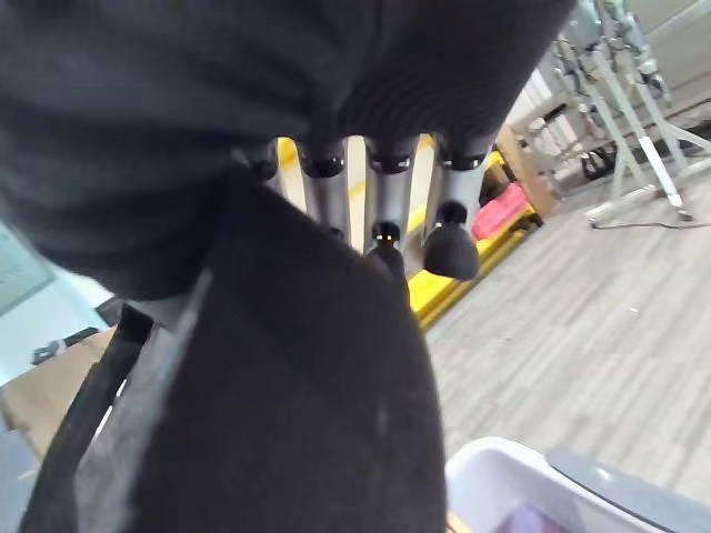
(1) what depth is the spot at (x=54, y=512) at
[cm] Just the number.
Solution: 7.8
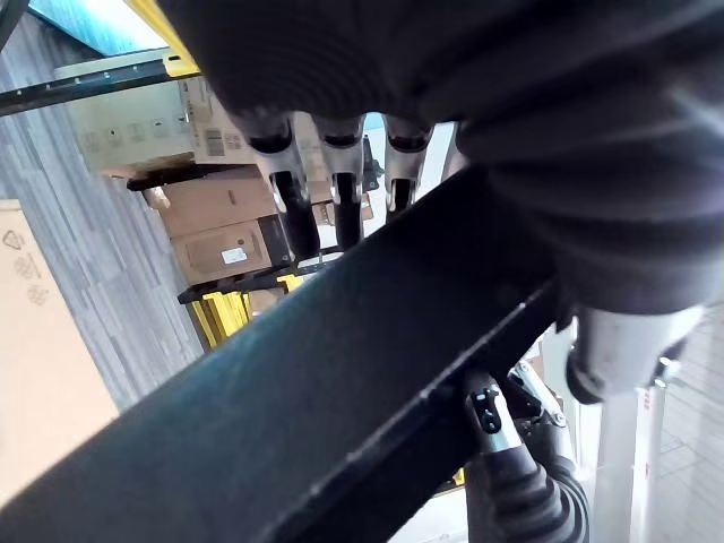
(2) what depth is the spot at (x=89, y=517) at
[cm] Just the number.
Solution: 8.3
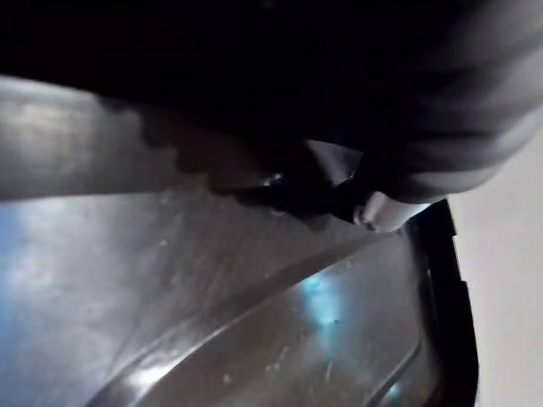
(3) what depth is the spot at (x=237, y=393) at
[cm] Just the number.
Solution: 8.8
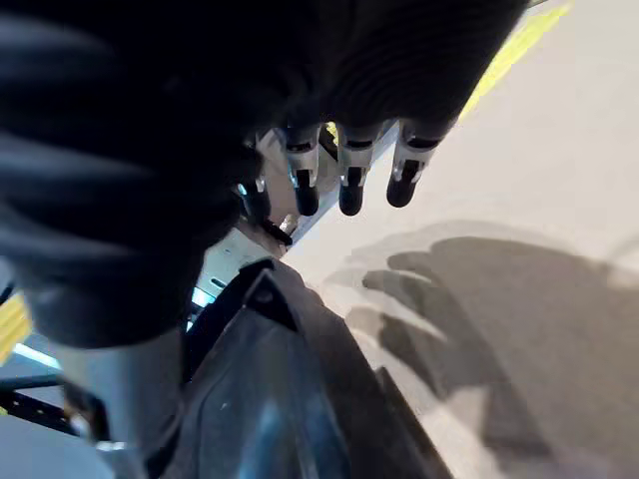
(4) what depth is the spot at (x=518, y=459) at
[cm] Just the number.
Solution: 8.0
